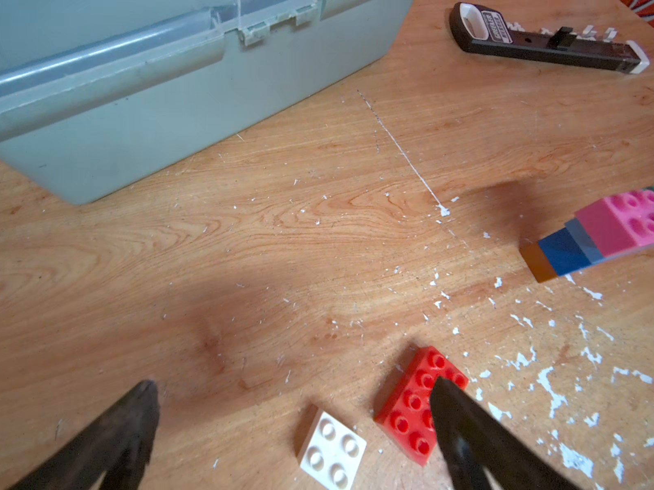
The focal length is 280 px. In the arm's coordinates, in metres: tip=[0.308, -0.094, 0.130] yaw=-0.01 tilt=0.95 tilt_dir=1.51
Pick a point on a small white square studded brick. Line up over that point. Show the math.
Small white square studded brick: at (331, 453)
Going straight down, the gripper lands at: (279, 391)
Gap right in the image ≈ 0.031 m
Gap up in the image ≈ -0.032 m
Image right, in the arm's axes = (cos(yaw), sin(yaw)) = (cos(-0.01), sin(-0.01)) = (1.000, -0.010)
Image up, in the arm's axes = (-sin(yaw), cos(yaw)) = (0.010, 1.000)
Move = gap right × image right + gap up × image up = 0.031 × (1.000, -0.010) + (-0.032) × (0.010, 1.000) = (0.031, -0.032) m
Target = tip + move = (0.308, -0.094) + (0.031, -0.032) = (0.339, -0.126) m
Length of the move = √(0.031² + (-0.032)²) = 0.045 m
Lined up before moving (within 0.02 m)? 0.045 ≥ 0.02, so no
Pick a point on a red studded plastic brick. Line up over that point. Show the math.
Red studded plastic brick: at (405, 419)
Going straight down, the gripper lands at: (279, 391)
Gap right in the image ≈ 0.080 m
Gap up in the image ≈ -0.015 m
Image right, in the arm's axes = (cos(yaw), sin(yaw)) = (cos(-0.01), sin(-0.01)) = (1.000, -0.010)
Image up, in the arm's axes = (-sin(yaw), cos(yaw)) = (0.010, 1.000)
Move = gap right × image right + gap up × image up = 0.080 × (1.000, -0.010) + (-0.015) × (0.010, 1.000) = (0.080, -0.016) m
Target = tip + move = (0.308, -0.094) + (0.080, -0.016) = (0.388, -0.110) m
Length of the move = √(0.080² + (-0.016)²) = 0.082 m
Lined up before moving (within 0.02 m)? 0.082 ≥ 0.02, so no
